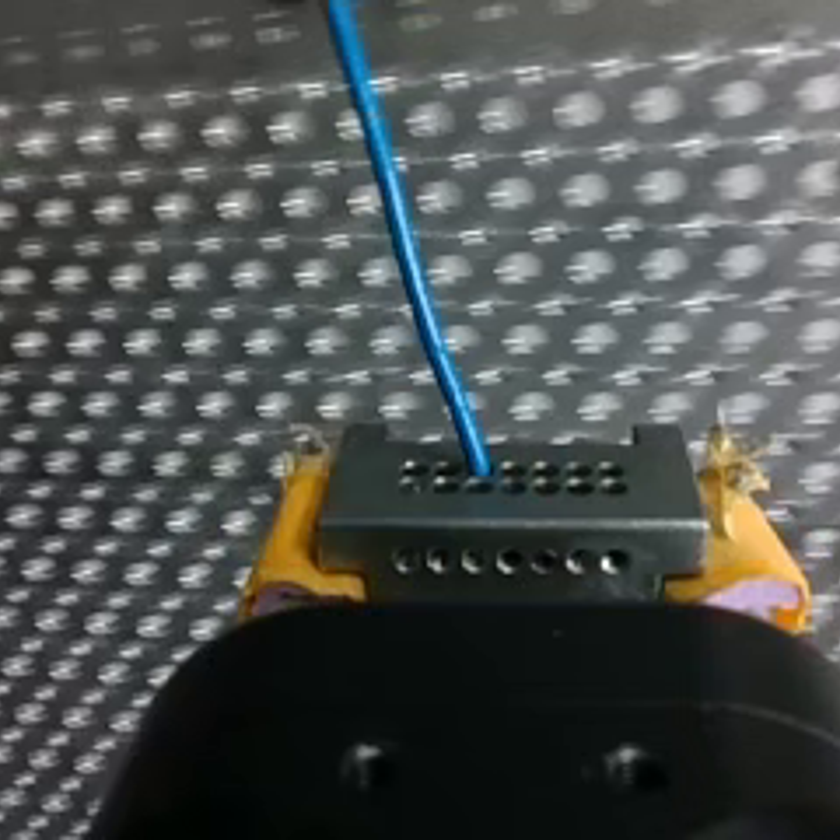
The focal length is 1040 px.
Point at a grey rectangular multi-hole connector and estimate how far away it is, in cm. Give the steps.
Position in the image: (579, 526)
Endpoints: (323, 512), (701, 512)
Apparent span = 701 − 323 = 378 px
Physical span ≈ 4.2 cm
Depth = focal length × physical span / apparent span = 1040 × 4.2 / 378 = 11.6 cm
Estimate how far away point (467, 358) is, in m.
0.302
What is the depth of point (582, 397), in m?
0.298
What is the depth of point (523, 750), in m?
0.073
